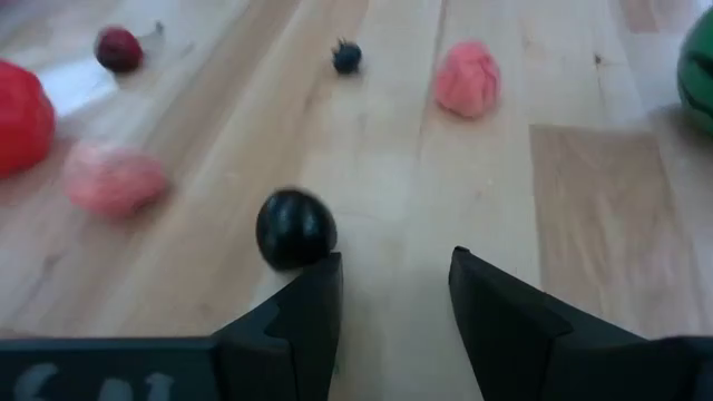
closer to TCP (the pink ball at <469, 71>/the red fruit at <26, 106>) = pink ball
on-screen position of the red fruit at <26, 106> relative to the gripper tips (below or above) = above
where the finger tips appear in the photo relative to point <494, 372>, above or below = above
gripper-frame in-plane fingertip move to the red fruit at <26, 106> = left by 14.2 cm; up by 4.4 cm
